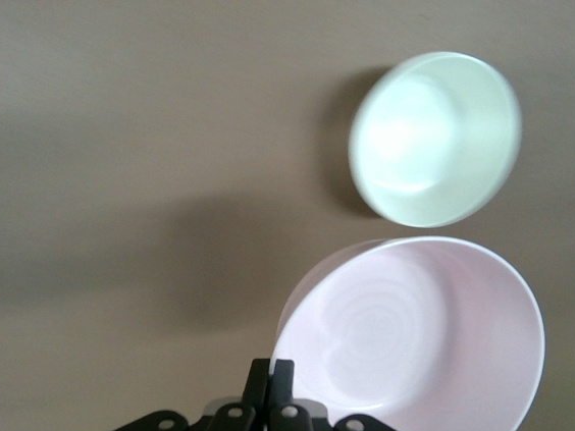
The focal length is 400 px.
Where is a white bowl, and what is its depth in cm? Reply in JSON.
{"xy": [435, 138], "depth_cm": 29.1}
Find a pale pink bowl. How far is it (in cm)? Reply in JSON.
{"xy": [420, 342], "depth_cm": 19.8}
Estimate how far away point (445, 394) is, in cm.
19.1
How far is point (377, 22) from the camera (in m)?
0.27
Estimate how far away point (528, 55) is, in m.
0.29
